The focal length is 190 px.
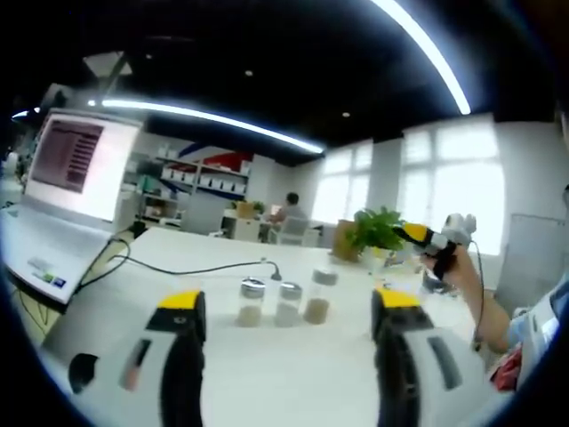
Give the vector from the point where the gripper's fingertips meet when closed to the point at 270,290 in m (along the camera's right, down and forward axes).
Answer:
(-0.054, 0.181, 0.384)

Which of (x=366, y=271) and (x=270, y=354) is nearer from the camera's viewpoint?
(x=270, y=354)

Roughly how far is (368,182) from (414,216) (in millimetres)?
1148

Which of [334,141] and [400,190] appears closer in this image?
[400,190]

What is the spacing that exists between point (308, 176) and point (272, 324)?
491.5 centimetres

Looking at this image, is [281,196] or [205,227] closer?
[205,227]

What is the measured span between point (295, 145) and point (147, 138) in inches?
170.85

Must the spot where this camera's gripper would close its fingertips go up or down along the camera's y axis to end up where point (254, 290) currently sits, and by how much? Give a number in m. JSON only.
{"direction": "down", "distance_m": 0.092}

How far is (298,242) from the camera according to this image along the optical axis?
2940mm

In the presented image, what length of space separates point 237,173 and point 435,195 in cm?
464.7

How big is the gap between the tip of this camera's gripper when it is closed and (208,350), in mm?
221

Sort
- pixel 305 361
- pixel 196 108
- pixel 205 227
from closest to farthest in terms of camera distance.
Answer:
pixel 305 361
pixel 205 227
pixel 196 108

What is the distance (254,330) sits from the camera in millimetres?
298

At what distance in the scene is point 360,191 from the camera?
10.736 feet

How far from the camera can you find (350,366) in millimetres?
216

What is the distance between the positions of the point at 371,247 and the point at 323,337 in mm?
751

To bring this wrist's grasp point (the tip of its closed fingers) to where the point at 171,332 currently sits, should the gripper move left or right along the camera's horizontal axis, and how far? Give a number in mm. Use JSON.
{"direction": "left", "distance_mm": 52}

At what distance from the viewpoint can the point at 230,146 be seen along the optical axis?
16.308 ft

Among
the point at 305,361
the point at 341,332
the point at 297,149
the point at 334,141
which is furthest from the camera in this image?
the point at 297,149

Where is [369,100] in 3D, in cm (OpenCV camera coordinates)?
(117.1, -162.7, 221.2)

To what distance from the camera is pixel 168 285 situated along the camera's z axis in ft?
1.19

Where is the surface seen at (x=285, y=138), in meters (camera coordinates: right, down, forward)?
(-0.089, -1.560, 3.765)

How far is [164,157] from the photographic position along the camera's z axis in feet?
13.28

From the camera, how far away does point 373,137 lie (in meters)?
3.06

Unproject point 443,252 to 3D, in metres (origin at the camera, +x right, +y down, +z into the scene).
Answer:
(0.307, 0.082, 0.272)

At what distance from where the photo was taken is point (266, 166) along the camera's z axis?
5.42m

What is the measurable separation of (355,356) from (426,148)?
2.92m
